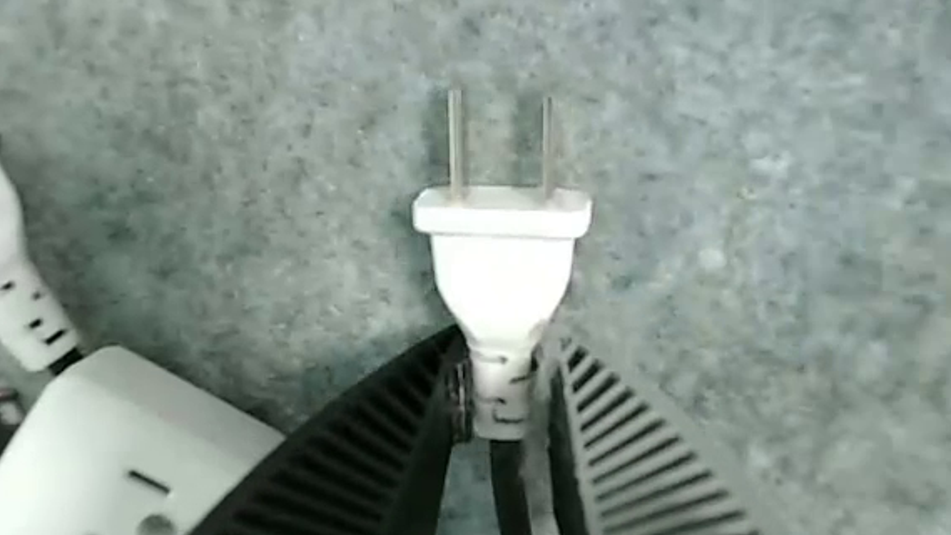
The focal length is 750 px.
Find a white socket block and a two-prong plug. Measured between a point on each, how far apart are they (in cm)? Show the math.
White socket block: pixel (84, 482), depth ~ 11.9 cm
Two-prong plug: pixel (497, 254), depth ~ 11.5 cm
Gap across the image ~ 7.4 cm
Depth gap = 11.9 - 11.5 = 0.4 cm
Distance = sqrt(gap across the image**2 + depth gap**2) = sqrt(7.4**2 + 0.4**2) = 7.4 cm
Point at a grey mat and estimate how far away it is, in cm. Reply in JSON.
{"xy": [786, 37], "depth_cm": 11.4}
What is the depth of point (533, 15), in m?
0.12
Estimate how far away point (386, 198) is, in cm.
13.0
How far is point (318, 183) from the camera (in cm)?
13.0
